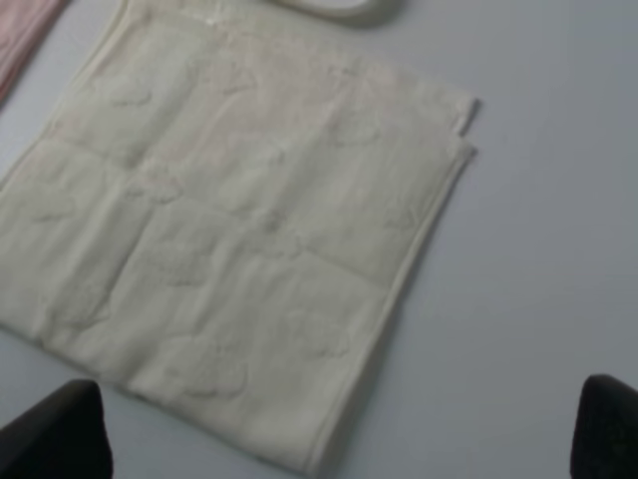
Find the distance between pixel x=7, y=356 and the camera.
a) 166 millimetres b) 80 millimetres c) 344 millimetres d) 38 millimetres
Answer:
c
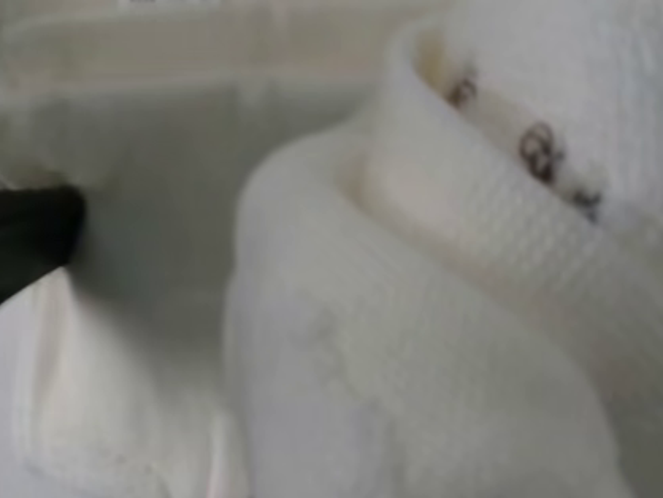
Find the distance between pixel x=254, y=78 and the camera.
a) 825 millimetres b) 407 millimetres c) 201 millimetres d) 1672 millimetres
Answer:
c
